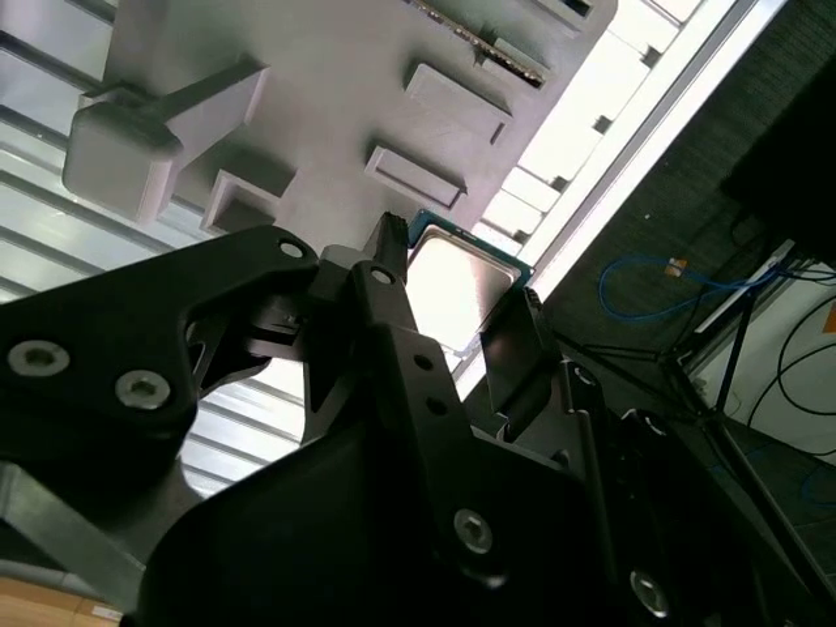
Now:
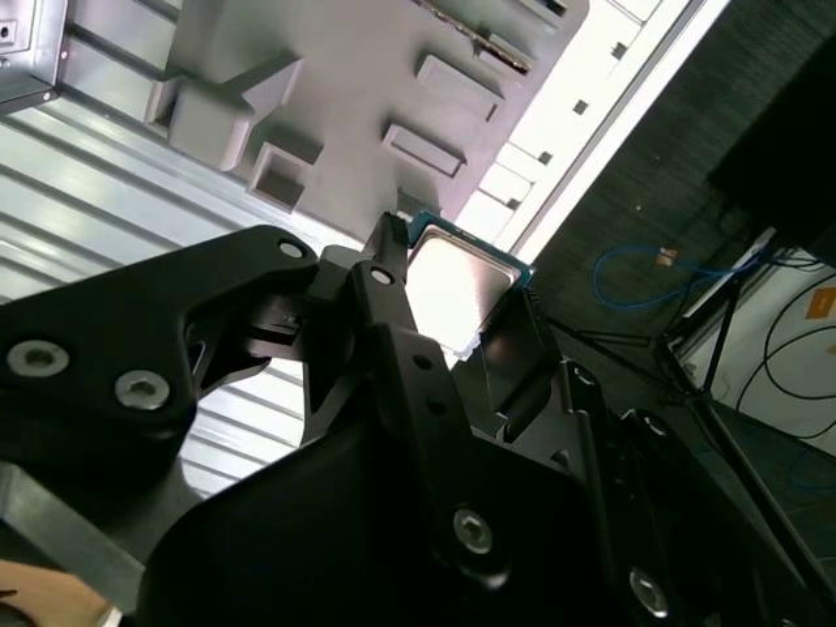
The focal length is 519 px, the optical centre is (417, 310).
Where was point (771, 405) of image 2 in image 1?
[784, 421]
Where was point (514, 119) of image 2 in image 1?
[523, 140]
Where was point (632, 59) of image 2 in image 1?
[668, 67]
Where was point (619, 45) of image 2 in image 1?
[652, 50]
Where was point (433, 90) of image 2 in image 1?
[426, 106]
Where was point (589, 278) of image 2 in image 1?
[595, 290]
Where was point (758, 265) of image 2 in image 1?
[773, 278]
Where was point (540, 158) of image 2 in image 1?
[553, 184]
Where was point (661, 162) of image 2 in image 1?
[671, 169]
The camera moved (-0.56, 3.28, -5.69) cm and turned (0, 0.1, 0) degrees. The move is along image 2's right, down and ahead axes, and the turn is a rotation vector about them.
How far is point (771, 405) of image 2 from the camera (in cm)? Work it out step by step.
Same point in image 1: (784, 421)
Lens distortion: small
Corrected for the turn = (784, 421) rotated by (0, -0.1, 0) degrees = (783, 421)
Parallax in y = 421 - 405 = 16 px
Pixels from centre = 421 - 310 = 111 px
Depth = (focal length × move down - pixels from centre × move ahead) / parallax = (519 × 3.28 - 111 × (-5.69)) / 16 = (1702.32 - (-631.59)) / 16 = 2333.91 / 16 = 145.9 cm
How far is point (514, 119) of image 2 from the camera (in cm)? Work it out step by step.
Same point in image 1: (523, 140)
Lens distortion: small
Corrected for the turn = (523, 140) rotated by (0, -0.1, 0) degrees = (522, 140)
Parallax in y = 140 - 119 = 21 px
Pixels from centre = 140 - 310 = -170 px
Depth = (focal length × move down - pixels from centre × move ahead) / parallax = (519 × 3.28 - (-170) × (-5.69)) / 21 = (1702.32 - 967.3) / 21 = 735.02 / 21 = 35.0 cm
